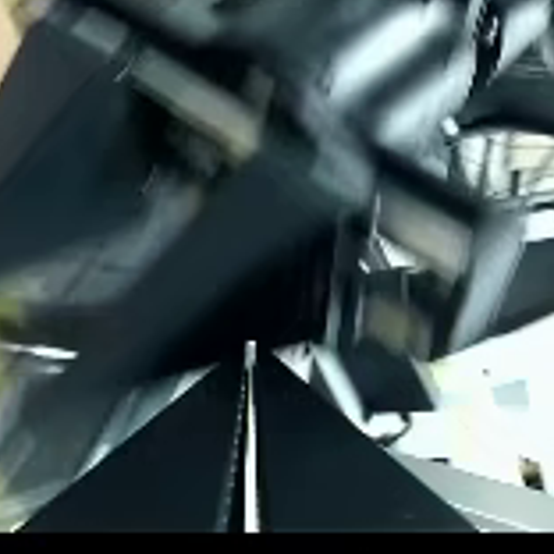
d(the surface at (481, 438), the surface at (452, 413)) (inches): 2.1
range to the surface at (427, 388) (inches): 30.9
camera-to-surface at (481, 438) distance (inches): 43.5
